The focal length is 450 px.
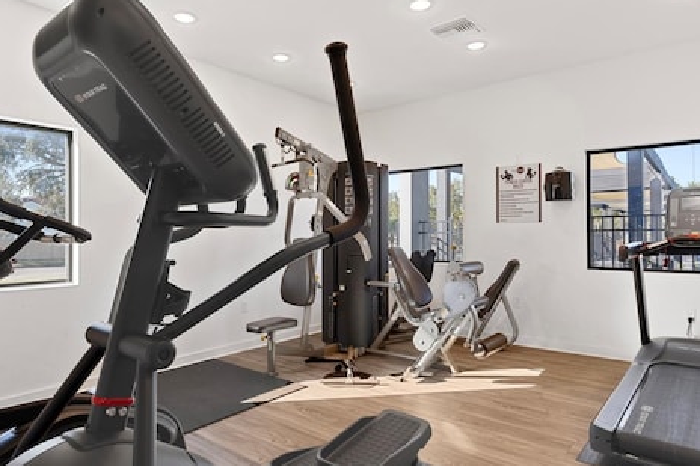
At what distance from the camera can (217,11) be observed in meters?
3.35

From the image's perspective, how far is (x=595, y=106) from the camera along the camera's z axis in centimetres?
446

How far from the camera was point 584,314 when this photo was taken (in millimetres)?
4502

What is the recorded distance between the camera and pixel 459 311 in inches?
156

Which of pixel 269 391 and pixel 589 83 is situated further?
pixel 589 83

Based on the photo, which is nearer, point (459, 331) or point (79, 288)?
point (79, 288)

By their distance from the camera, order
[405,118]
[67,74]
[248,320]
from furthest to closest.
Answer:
1. [405,118]
2. [248,320]
3. [67,74]

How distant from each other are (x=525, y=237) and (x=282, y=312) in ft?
9.23

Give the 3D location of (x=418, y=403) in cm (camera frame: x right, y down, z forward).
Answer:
(47, 119, 317)

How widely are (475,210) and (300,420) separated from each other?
3.27 metres

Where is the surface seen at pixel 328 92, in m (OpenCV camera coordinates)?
(-0.27, -1.67, 5.36)

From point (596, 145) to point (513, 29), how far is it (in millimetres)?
1509

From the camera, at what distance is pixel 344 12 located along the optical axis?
3.39 m

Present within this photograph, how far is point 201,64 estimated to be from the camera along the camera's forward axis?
430cm

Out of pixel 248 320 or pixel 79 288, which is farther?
pixel 248 320

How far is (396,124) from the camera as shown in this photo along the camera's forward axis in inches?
231

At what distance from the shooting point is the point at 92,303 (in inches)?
137

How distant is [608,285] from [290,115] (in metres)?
3.78

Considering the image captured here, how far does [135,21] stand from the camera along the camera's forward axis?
66 centimetres

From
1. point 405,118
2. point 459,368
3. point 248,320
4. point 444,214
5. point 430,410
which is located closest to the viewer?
point 430,410

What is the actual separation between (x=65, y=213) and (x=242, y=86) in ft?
7.09

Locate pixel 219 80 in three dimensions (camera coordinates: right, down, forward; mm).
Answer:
(-1305, -1517, 4451)

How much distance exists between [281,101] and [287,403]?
3.39 metres
